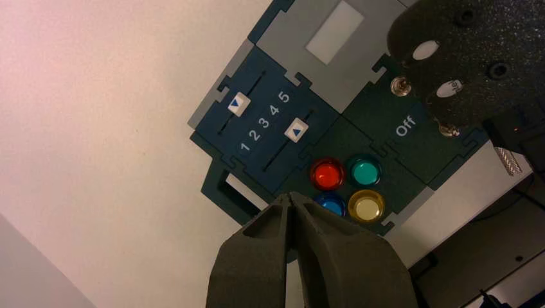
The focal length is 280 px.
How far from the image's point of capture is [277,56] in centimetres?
25.0

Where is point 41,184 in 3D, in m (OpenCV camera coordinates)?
(-0.322, 0.041, 0.385)

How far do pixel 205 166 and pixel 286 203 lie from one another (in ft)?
0.792

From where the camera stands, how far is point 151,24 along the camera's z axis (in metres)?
0.304

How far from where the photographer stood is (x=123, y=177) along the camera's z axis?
36.3 centimetres

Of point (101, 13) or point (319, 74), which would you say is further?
point (101, 13)

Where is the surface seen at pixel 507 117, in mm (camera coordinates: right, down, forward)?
(78, -13, 92)

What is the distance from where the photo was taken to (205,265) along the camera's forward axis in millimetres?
380

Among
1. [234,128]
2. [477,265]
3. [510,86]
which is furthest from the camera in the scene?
[477,265]

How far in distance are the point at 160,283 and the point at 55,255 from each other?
0.556 feet

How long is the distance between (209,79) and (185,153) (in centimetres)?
9.6

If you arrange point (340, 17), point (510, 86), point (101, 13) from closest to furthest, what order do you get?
point (510, 86)
point (340, 17)
point (101, 13)

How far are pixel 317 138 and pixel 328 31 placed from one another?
0.093 m

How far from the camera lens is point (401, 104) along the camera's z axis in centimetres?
23.9

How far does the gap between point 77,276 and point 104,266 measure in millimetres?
54

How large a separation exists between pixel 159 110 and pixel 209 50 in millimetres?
95

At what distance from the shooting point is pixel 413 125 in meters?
0.240

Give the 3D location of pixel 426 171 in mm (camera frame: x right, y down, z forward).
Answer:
(137, 14, 246)

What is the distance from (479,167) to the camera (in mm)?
316

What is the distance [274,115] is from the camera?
10.19 inches

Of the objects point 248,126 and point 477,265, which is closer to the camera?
point 248,126

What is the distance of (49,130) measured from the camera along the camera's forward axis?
361 millimetres

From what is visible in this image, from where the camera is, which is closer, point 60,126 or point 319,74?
point 319,74
